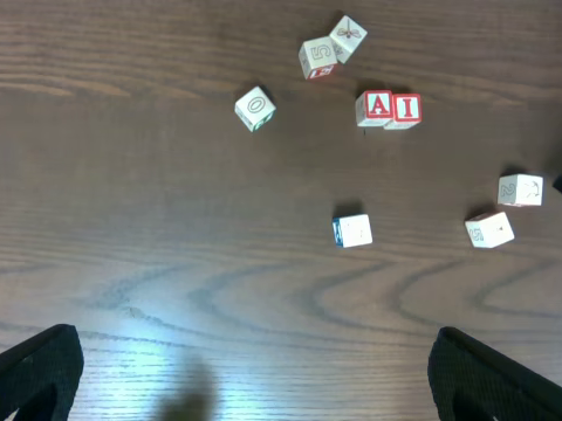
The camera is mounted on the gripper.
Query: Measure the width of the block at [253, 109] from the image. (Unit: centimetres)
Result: The block at [253, 109] measures 3.5cm across.
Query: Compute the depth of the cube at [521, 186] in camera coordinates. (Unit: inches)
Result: From the lens, the cube at [521, 186] is about 15.9in away.
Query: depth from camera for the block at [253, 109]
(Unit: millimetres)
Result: The range from the camera to the block at [253, 109] is 386mm.
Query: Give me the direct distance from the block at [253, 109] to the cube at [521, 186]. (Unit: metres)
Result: The actual distance between the block at [253, 109] and the cube at [521, 186] is close to 0.298m.
